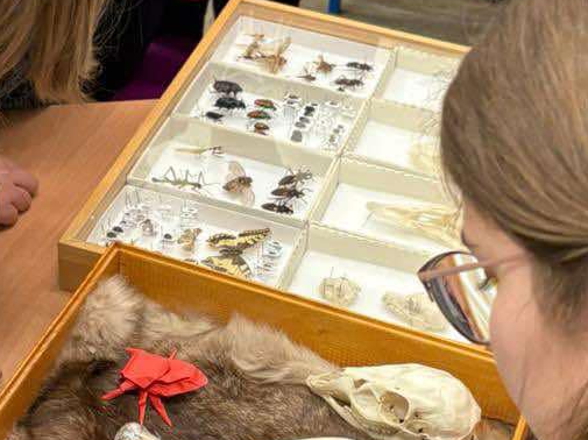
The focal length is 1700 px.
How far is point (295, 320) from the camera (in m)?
1.396
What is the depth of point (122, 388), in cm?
134.0
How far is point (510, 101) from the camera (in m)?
0.862
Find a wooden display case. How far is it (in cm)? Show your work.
Position in the image: (260, 309)
Endpoints: (25, 364), (505, 392)
Size in the image = sqrt((505 - 25)^2 + (392 - 364)^2) = 481 px
True size ≈ 39.0 cm
Distance = focal length * true size / size in the image = 1700 * 39.0 / 481 = 137.8 cm
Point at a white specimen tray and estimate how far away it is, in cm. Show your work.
Position in the image: (205, 225)
Endpoints: (103, 210), (297, 250)
Size in the image = sqrt((297 - 103)^2 + (250 - 210)^2) = 198 px
True size ≈ 17.9 cm
Distance = focal length * true size / size in the image = 1700 * 17.9 / 198 = 153.7 cm
